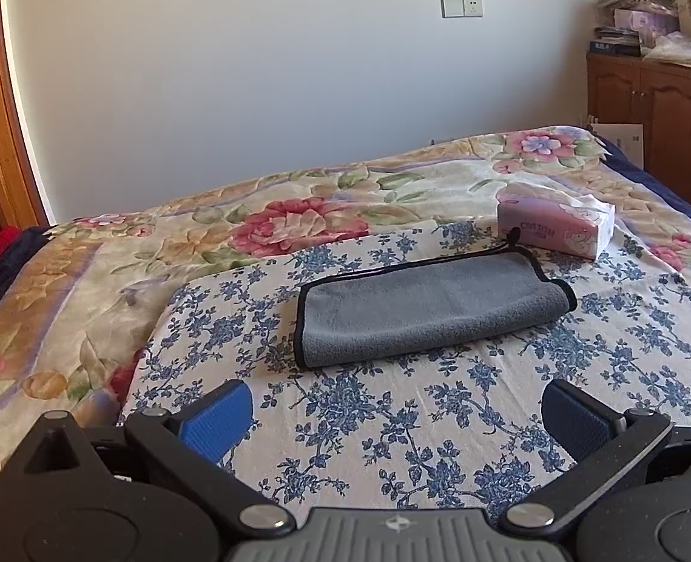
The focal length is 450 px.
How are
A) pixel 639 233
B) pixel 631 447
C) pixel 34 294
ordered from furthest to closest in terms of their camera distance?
pixel 34 294
pixel 639 233
pixel 631 447

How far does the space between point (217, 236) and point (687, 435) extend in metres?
0.90

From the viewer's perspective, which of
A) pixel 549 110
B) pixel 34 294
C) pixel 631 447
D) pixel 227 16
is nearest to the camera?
pixel 631 447

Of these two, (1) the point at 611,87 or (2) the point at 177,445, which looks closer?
(2) the point at 177,445

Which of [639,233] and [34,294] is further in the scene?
[34,294]

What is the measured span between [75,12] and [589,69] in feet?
7.53

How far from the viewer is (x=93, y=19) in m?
1.43

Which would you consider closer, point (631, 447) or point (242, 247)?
point (631, 447)

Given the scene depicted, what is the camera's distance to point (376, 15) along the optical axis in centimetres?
157.8

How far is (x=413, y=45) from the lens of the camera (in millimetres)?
1645

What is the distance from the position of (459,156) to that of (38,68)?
183.2 cm

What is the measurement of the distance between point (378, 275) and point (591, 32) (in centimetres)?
184.6

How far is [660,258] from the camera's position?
0.56m

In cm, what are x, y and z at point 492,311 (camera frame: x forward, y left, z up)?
(45.6, -15.3, -3.2)

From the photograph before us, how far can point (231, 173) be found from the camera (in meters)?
1.85

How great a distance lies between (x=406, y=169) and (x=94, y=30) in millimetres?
1510

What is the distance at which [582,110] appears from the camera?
1.80 metres

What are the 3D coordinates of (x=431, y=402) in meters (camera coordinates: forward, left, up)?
(0.389, -0.076, -0.109)

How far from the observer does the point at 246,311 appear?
0.59 meters

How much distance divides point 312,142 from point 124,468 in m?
1.84

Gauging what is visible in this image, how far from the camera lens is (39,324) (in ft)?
2.07

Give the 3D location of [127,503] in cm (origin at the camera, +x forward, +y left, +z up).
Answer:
(6.1, 3.7, -3.6)

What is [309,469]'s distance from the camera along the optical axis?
1.132 ft
